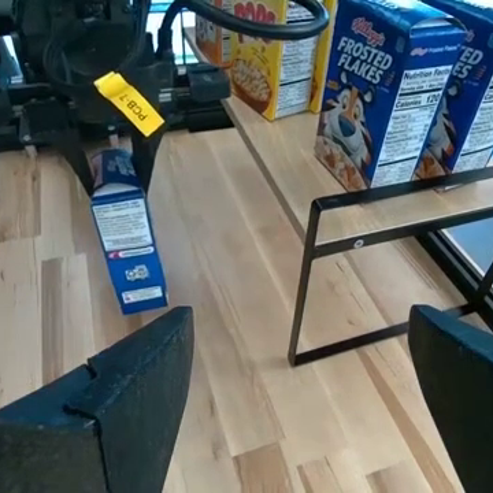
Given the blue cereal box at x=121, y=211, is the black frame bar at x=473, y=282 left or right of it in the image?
right
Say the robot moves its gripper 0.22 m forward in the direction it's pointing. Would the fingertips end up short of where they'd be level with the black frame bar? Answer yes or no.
yes
